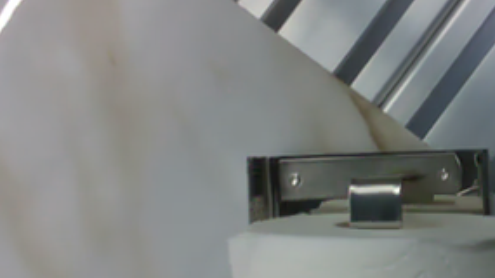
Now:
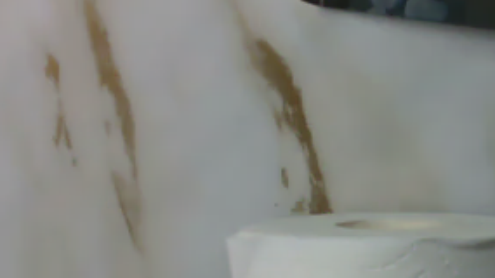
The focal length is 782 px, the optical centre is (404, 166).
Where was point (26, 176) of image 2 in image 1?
out of view
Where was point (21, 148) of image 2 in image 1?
out of view
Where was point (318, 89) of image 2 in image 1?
out of view
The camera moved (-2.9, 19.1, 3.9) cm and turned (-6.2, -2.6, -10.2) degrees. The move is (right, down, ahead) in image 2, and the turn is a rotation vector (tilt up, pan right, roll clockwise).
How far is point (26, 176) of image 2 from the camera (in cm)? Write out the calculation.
Same point in image 1: out of view, so can't triangulate
Depth ≈ 34.1 cm
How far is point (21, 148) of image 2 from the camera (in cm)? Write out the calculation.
Same point in image 1: out of view, so can't triangulate
Depth ≈ 34.0 cm
